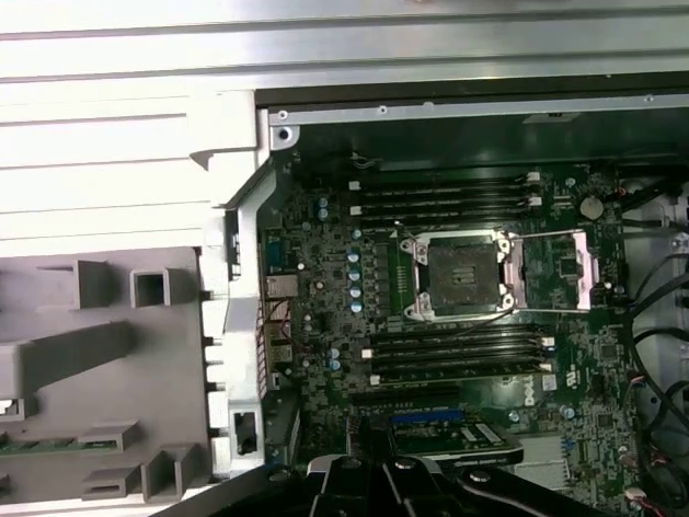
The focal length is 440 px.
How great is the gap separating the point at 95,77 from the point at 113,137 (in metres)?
0.06

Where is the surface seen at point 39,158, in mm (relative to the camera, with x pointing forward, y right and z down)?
(378, -268, -88)

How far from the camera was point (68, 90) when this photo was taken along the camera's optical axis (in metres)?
0.38

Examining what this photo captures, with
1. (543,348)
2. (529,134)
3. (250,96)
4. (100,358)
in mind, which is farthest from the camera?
(543,348)

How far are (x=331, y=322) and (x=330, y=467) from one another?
251 millimetres

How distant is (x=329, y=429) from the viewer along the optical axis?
0.36 m

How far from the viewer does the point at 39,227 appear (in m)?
0.38

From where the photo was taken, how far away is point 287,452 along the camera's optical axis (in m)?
0.25

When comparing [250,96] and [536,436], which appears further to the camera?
[536,436]

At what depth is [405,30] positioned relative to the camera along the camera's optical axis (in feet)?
1.28

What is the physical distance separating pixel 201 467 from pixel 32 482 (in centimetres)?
14.3

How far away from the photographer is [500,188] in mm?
368

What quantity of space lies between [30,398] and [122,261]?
0.450 feet

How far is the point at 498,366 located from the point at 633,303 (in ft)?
0.40

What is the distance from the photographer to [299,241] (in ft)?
1.19

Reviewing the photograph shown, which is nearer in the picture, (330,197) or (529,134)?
(529,134)

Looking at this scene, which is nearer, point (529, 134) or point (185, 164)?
point (529, 134)

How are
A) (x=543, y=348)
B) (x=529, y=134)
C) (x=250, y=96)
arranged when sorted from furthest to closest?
(x=543, y=348), (x=529, y=134), (x=250, y=96)

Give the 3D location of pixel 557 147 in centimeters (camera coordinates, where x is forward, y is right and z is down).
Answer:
(32.8, 16.1, -8.4)

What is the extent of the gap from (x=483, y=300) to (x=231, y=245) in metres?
0.23

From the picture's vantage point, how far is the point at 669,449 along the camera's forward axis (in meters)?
0.36

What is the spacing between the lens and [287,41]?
1.272 feet

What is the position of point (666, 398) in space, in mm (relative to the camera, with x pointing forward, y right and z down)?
(353, 265, 115)
